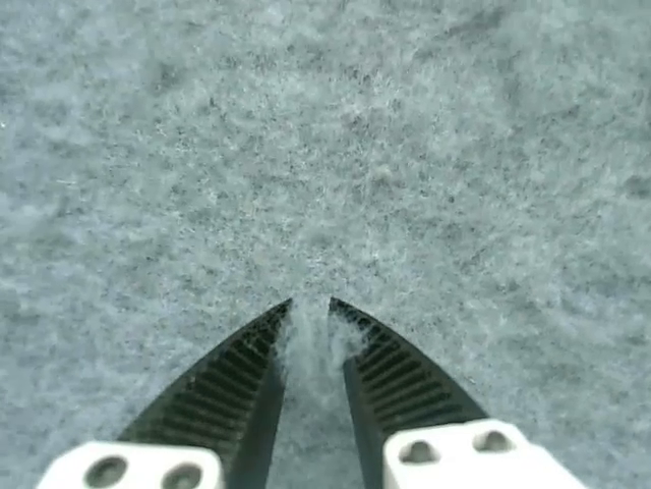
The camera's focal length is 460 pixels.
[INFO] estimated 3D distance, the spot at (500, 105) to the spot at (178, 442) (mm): 122
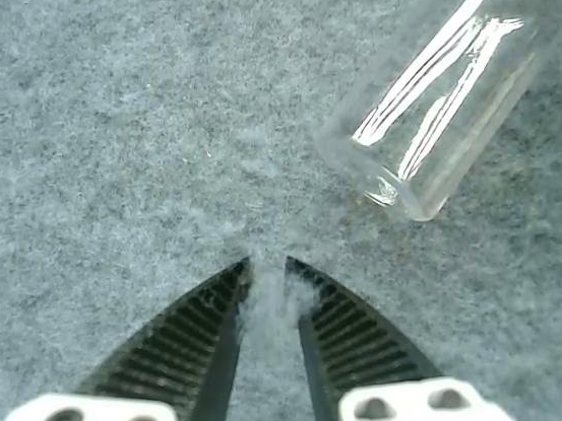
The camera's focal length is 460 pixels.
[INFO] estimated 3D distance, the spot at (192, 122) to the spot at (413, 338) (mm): 108
